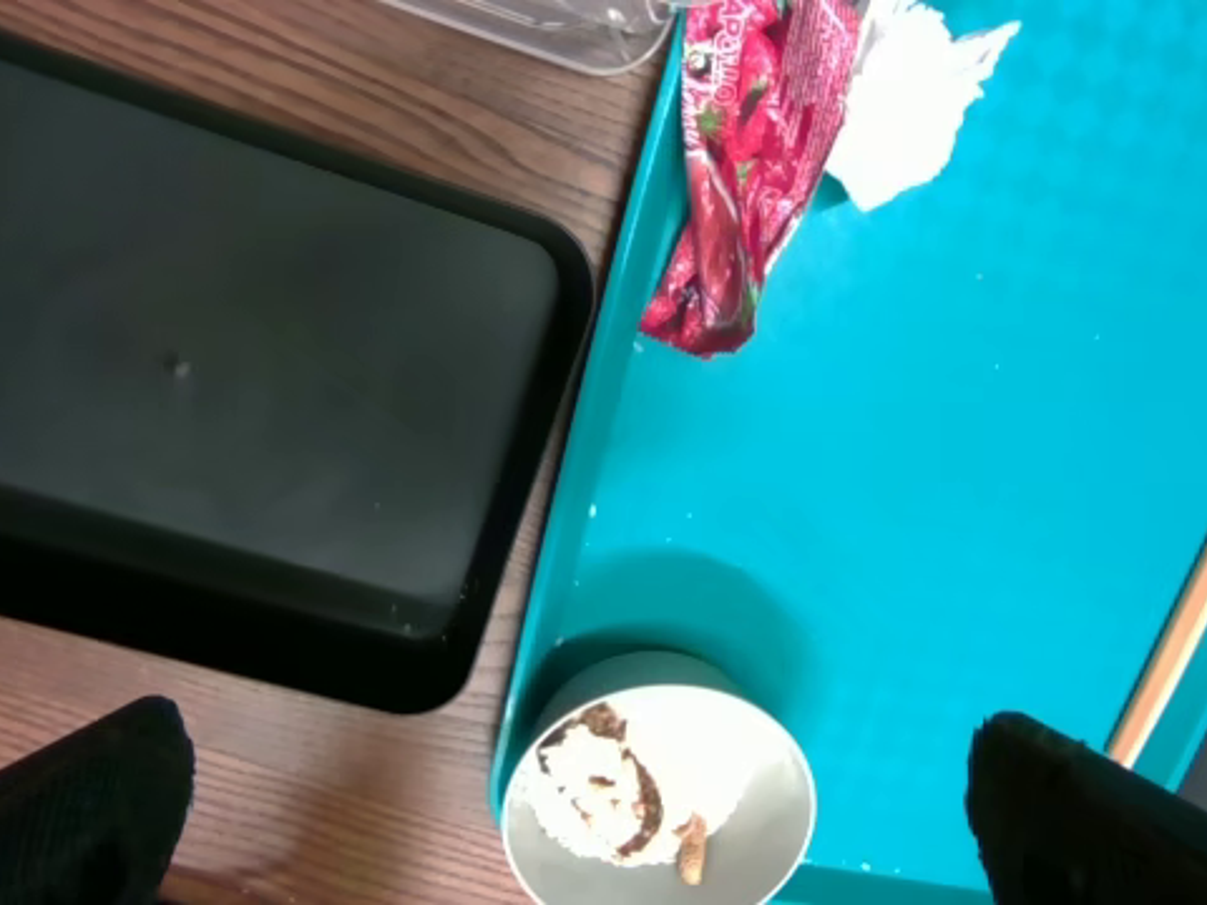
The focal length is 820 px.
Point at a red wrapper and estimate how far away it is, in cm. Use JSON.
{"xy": [768, 54], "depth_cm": 25.4}
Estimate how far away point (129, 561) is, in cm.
31.9
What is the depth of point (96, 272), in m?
0.286
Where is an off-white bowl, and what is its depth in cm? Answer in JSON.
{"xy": [763, 840], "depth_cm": 34.0}
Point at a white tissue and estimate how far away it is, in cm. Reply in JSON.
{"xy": [924, 71], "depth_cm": 25.2}
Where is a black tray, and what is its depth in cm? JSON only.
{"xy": [182, 350], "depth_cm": 29.6}
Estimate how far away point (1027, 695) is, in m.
0.363
